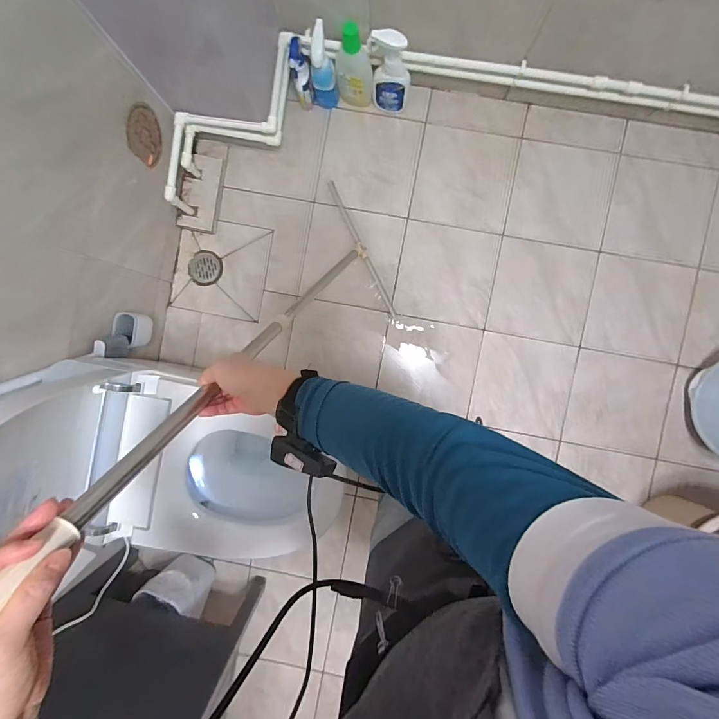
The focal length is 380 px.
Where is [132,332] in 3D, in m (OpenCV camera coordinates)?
(-0.611, -0.072, 1.016)

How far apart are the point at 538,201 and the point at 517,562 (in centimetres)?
116.9

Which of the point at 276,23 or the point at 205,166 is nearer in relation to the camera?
the point at 276,23

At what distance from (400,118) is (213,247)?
0.70 metres

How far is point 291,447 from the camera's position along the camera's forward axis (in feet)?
1.33

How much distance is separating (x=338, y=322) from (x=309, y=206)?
0.37 m

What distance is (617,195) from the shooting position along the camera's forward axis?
1.07 meters

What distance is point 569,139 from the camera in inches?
41.83

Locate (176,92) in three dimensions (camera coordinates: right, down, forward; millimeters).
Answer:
(-476, -693, 981)

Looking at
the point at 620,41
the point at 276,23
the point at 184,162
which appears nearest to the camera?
the point at 620,41

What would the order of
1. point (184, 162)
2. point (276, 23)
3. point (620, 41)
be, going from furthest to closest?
point (184, 162) > point (276, 23) > point (620, 41)

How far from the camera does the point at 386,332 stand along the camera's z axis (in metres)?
1.17

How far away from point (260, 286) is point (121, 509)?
70.5 centimetres

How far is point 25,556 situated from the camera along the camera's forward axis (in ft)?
0.89

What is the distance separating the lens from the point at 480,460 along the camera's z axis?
0.785 feet

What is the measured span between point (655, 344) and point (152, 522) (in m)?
1.37

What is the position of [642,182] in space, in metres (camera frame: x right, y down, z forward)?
(0.779, -0.487, 1.040)

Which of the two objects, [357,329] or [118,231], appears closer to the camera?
[118,231]

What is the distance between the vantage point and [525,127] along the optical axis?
1095mm

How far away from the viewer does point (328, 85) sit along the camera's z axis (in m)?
1.06

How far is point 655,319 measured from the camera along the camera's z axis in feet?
3.53

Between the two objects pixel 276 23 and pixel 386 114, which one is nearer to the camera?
pixel 276 23

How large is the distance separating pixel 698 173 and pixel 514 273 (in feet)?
1.69
